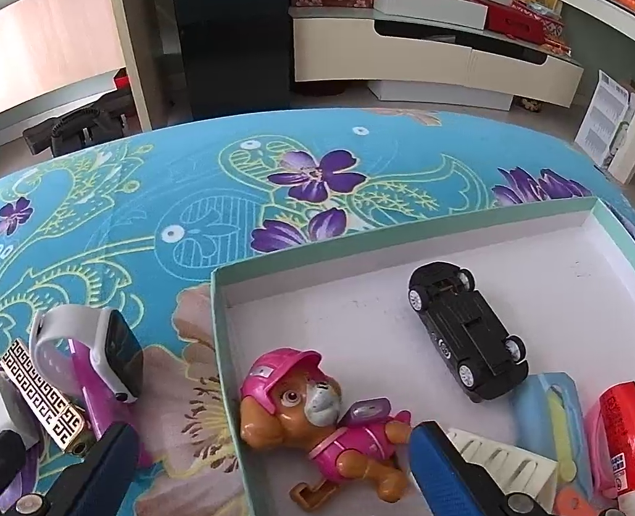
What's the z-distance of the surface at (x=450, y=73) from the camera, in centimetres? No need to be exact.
Roughly 124 centimetres from the viewpoint.
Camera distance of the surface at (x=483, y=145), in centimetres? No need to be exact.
32 centimetres or so.
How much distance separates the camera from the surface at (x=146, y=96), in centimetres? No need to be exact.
The camera is 83 centimetres from the surface at (x=146, y=96).
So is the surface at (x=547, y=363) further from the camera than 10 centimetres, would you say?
yes
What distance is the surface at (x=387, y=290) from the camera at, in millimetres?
Depth: 207 millimetres.
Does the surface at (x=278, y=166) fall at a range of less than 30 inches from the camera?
yes
